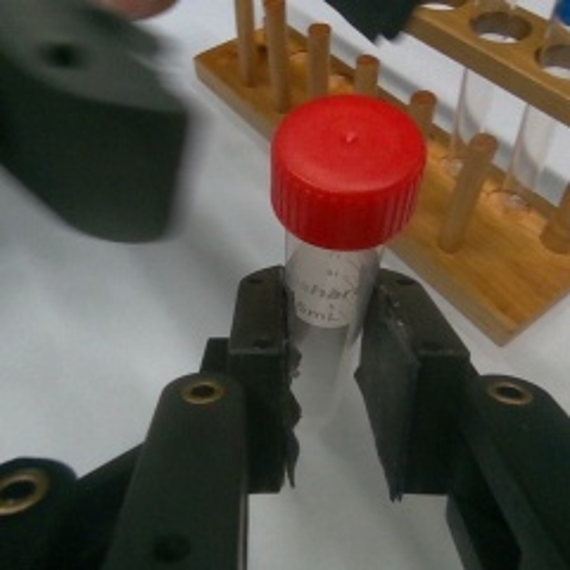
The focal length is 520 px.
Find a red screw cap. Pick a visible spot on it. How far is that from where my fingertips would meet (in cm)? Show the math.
Where the fingertips would meet: pixel (315, 314), depth ~ 11.2 cm
Red screw cap: pixel (347, 141), depth ~ 5.6 cm
Forward = object depth - fingertip depth = 5.6 - 11.2 = -5.6 cm
Right of the fingertips ~ -0.1 cm
Down from the fingertips ~ -2.2 cm
Straight-line distance = sqrt(forward**2 + right**2 + down**2) = sqrt((-5.6)**2 + (-0.1)**2 + (-2.2)**2) = 6.0 cm
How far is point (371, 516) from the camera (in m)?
0.17
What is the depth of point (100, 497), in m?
0.06
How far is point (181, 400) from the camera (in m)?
0.07
